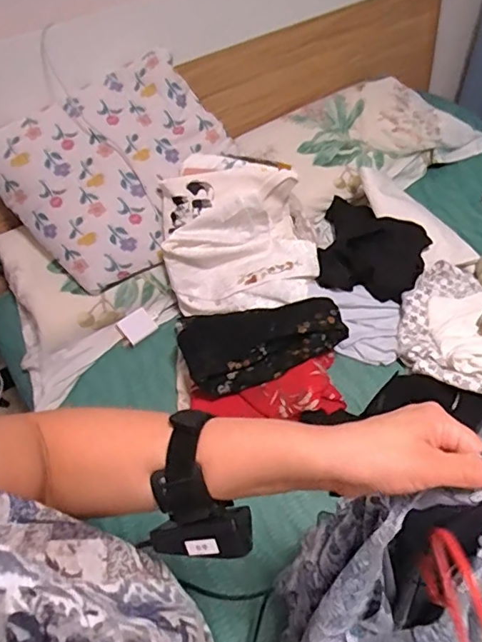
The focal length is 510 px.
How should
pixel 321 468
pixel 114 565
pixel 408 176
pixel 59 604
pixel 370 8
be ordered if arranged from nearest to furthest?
pixel 59 604
pixel 321 468
pixel 114 565
pixel 408 176
pixel 370 8

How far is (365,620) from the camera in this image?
0.473 m

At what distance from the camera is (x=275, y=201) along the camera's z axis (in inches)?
42.63

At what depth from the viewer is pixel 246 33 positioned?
5.127 ft

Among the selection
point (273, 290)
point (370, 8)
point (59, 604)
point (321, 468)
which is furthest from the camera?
point (370, 8)

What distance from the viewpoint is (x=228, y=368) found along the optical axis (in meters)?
0.905

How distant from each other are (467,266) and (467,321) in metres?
0.175

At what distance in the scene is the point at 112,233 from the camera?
41.33 inches

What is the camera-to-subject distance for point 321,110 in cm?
139.5

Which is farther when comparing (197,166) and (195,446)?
(197,166)

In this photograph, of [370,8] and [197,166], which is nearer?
[197,166]

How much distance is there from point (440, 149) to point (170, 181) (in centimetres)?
79.2

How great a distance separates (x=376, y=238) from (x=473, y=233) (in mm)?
274

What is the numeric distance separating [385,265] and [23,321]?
79.6 cm

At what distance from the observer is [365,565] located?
1.326ft

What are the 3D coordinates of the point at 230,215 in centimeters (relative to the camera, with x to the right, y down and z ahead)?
(-2.1, -21.7, 103.6)

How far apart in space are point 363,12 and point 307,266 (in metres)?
0.928

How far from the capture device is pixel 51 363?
108.4cm

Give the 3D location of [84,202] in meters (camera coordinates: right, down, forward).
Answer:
(-0.316, -0.242, 1.041)

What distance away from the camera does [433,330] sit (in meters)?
1.026

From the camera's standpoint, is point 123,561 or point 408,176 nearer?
point 123,561

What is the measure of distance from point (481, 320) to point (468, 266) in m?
0.176

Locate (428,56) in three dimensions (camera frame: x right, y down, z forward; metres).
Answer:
(0.663, -0.936, 1.719)
